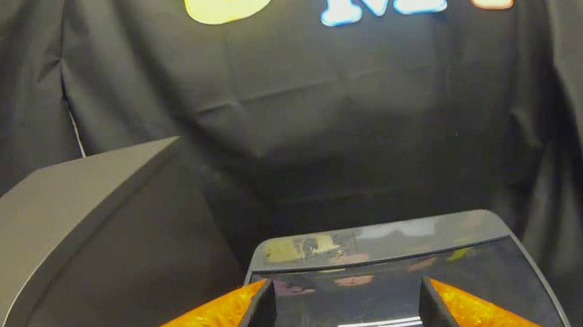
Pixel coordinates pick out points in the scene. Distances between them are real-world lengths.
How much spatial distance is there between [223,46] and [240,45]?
0.053 metres

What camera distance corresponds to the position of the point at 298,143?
846 mm

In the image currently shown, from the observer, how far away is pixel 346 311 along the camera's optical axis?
0.965 feet

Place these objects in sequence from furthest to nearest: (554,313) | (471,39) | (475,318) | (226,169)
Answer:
(226,169)
(471,39)
(554,313)
(475,318)

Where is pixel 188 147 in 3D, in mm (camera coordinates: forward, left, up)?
(894, 334, 58)

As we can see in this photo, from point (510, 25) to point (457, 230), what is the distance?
2.655ft

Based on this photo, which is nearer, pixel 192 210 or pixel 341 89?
pixel 192 210

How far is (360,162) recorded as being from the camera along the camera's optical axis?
0.841 m

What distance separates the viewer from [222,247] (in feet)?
1.263

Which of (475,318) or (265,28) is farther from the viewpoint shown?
(265,28)

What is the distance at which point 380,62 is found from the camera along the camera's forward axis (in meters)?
0.737

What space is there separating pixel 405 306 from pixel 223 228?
2.592 ft

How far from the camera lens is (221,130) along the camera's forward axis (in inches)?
34.04

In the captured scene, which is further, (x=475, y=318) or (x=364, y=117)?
(x=364, y=117)

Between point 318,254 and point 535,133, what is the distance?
0.923 meters

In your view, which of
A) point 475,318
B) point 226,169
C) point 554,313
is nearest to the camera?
point 475,318

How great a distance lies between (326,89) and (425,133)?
325 millimetres

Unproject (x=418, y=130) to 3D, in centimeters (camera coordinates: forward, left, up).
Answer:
(78.5, -36.4, 11.0)

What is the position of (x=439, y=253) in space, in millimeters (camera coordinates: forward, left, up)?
(313, -178, -131)

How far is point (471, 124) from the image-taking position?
2.504ft

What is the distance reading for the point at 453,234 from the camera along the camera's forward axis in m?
0.329

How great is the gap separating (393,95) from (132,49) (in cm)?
83.0

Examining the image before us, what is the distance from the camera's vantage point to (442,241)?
1.070ft
